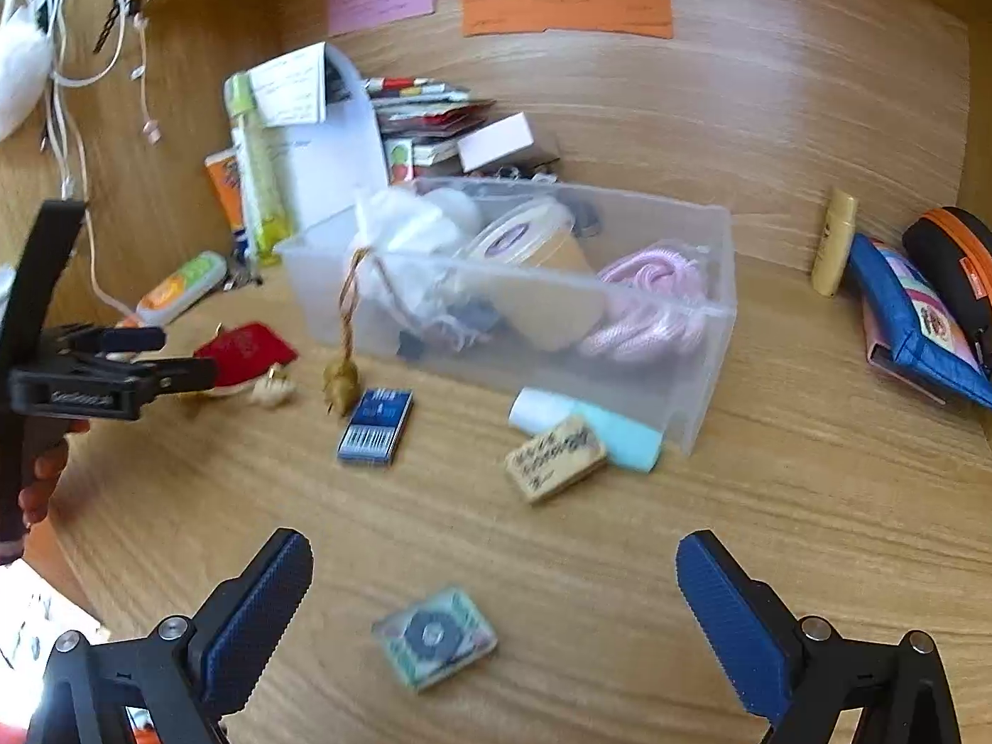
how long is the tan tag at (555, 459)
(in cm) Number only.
4.0
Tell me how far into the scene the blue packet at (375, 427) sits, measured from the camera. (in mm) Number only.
211
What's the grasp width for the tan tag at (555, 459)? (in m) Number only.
0.026
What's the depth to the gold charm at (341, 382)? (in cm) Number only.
22.6
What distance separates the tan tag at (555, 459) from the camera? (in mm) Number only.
178
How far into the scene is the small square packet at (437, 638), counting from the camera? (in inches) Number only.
5.1
